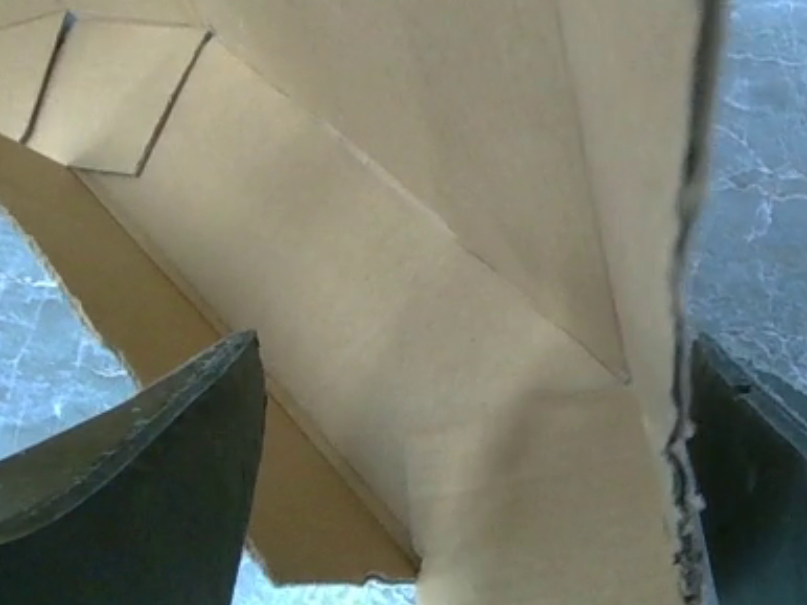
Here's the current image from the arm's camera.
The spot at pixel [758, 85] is 0 centimeters above the table.
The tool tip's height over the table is 8 centimeters.
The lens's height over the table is 22 centimeters.
